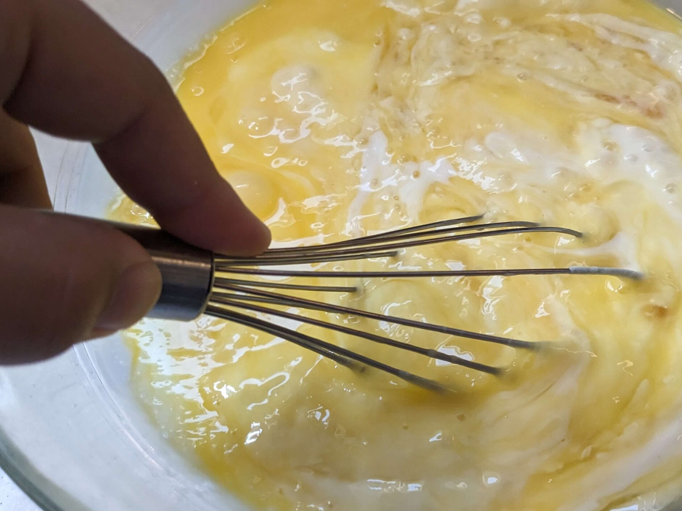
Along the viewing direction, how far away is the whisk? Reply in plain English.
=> The whisk sits about 15.5 cm away.
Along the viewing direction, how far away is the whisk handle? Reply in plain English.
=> The whisk handle sits about 13.5 cm away.
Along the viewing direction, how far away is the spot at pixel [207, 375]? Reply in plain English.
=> The spot at pixel [207, 375] sits about 21.6 cm away.
